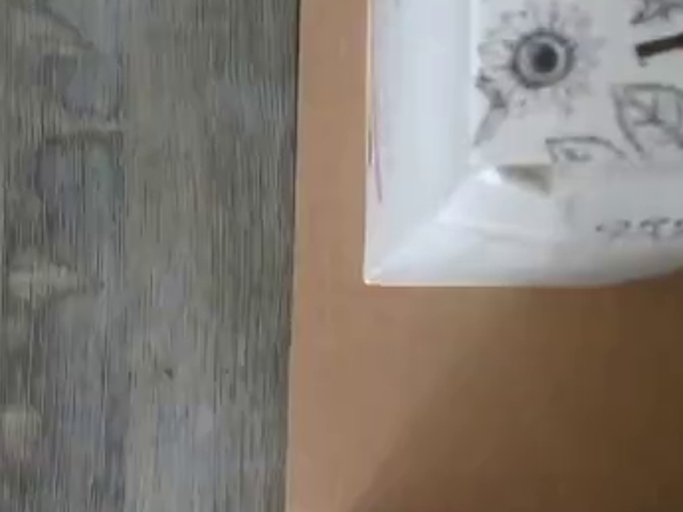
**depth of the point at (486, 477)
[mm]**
314 millimetres

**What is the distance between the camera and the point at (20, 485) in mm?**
375 millimetres

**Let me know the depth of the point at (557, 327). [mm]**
318 millimetres

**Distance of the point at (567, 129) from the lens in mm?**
134 millimetres

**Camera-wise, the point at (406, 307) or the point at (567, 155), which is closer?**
the point at (567, 155)

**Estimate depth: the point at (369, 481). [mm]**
313 millimetres

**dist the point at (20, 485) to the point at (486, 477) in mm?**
154 millimetres

